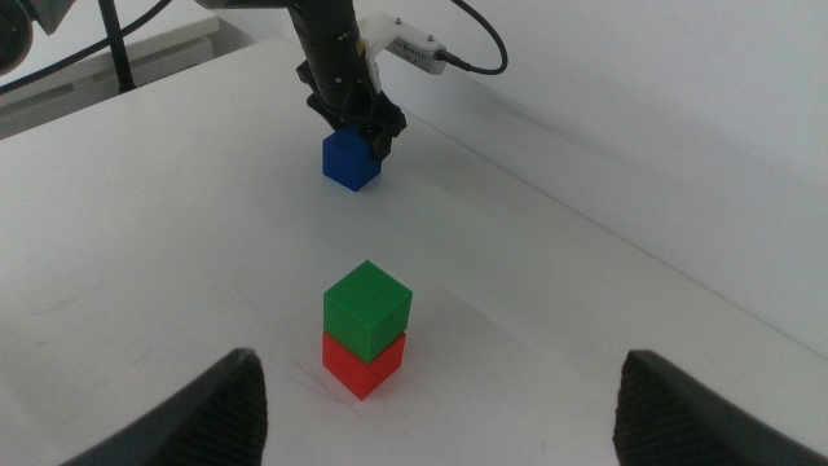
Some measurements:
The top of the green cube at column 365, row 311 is 118 millimetres above the table.
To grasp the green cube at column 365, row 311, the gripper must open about 70 millimetres.
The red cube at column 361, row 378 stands 56 millimetres high.
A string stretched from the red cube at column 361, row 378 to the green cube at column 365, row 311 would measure 80 millimetres.
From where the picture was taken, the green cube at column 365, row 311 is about 442 millimetres away.
